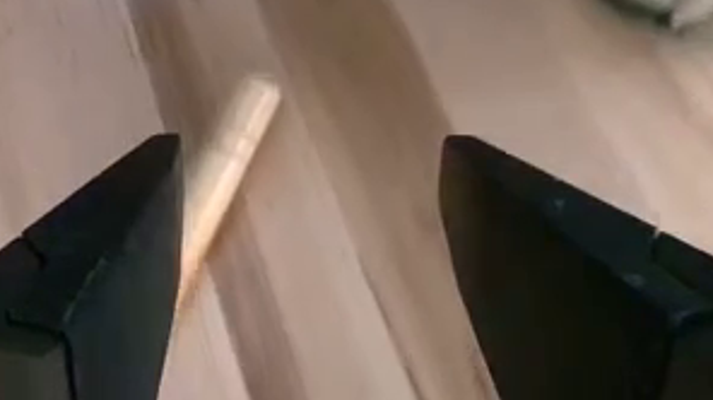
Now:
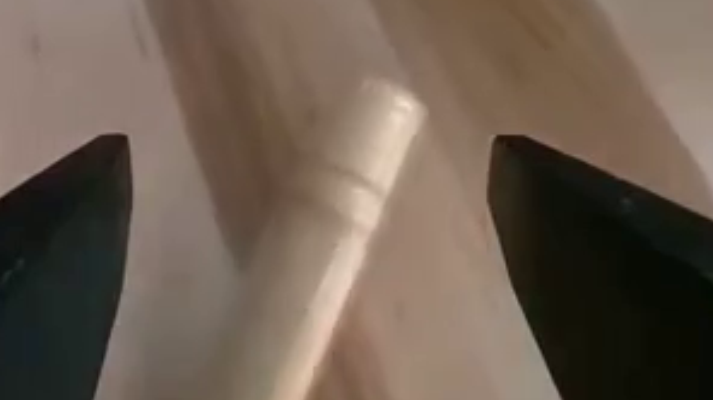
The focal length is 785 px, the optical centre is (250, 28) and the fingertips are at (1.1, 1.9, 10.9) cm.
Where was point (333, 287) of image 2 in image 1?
[226, 189]
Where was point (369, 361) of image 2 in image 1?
[247, 229]
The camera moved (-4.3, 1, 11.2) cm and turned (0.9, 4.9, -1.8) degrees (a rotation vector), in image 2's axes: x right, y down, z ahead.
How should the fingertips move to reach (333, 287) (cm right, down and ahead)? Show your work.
Match in image 1: (226, 189)
Lens distortion: small
With the camera's turn undone = (226, 189) rotated by (-0.9, -4.9, 1.8) degrees = (153, 201)
Shift in x = 153 - 333 = -180 px
Pixels from centre = 153 - 250 = -97 px
Depth = (focal length · move right - pixels from centre · move ahead) / shift = (785 · (-4.3) - (-97) · 11.2) / (-180) = (-3375.5 - (-1086.4)) / (-180) = -2289.1 / (-180) = 12.7 cm
Right of the camera = (x - centre x) · depth / focal length = (333 - 250) · 12.7 / 785 = 1.3 cm
Down from the camera = (y - centre y) · depth / focal length = (287 - 28) · 12.7 / 785 = 4.2 cm
From the fingertips = (right, down, depth) - fingertips = (1.3, 4.2, 12.7) - (1.1, 1.9, 10.9) = (0.2, 2.3, 1.8) cm
Would the fingertips close on that exact spot? no
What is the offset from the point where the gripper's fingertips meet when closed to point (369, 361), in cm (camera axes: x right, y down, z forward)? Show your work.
Match in image 1: (247, 229)
Lens distortion: small
With the camera's turn undone = (247, 229) rotated by (-0.9, -4.9, 1.8) degrees = (173, 242)
Shift in x = 173 - 369 = -196 px
Pixels from centre = 173 - 250 = -77 px
Depth = (focal length · move right - pixels from centre · move ahead) / shift = (785 · (-4.3) - (-77) · 11.2) / (-196) = (-3375.5 - (-862.4)) / (-196) = -2513.1 / (-196) = 12.8 cm
Right of the camera = (x - centre x) · depth / focal length = (369 - 250) · 12.8 / 785 = 1.9 cm
Down from the camera = (y - centre y) · depth / focal length = (361 - 28) · 12.8 / 785 = 5.4 cm
From the fingertips = (right, down, depth) - fingertips = (1.9, 5.4, 12.8) - (1.1, 1.9, 10.9) = (0.8, 3.5, 1.9) cm
Would the fingertips close on that exact spot? no
